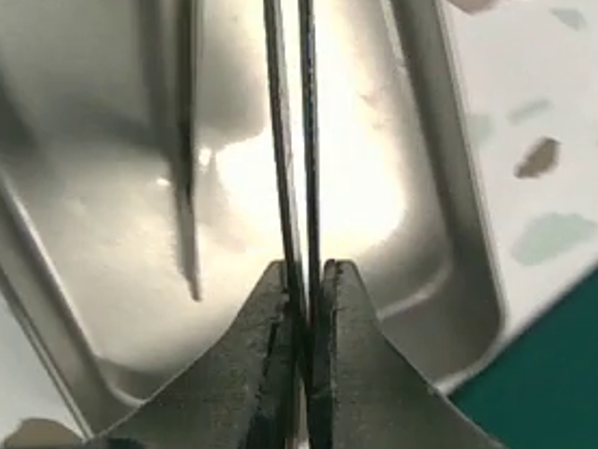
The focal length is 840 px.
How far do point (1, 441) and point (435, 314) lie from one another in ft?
0.340

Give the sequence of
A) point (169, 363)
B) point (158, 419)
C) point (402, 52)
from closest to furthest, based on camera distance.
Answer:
point (158, 419) → point (402, 52) → point (169, 363)

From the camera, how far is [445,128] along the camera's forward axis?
18.8cm

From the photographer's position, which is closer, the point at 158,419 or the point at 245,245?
the point at 158,419

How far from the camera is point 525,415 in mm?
238

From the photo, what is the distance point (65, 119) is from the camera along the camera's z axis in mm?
165

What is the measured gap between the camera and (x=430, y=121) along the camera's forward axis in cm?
18.7

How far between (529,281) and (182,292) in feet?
0.292

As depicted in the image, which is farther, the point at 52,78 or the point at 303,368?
the point at 52,78

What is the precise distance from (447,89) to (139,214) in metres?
0.072

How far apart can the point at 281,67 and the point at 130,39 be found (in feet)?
0.099

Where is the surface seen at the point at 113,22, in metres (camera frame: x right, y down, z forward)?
(-0.035, -0.038, 0.159)

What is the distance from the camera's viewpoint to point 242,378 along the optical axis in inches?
3.74

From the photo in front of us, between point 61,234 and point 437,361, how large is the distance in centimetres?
9.8

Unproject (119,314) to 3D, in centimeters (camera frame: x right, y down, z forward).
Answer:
(-3.9, 1.9, 18.9)

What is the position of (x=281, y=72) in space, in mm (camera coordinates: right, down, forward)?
(-3, -31, 171)

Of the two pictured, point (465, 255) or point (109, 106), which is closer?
point (109, 106)

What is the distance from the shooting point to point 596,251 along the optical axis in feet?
0.716

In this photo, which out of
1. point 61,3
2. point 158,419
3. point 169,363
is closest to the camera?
point 158,419

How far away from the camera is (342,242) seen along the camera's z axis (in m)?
0.196

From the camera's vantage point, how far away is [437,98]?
18.4 centimetres

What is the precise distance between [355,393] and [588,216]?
14.2 cm

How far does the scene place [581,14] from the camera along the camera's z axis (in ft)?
0.604
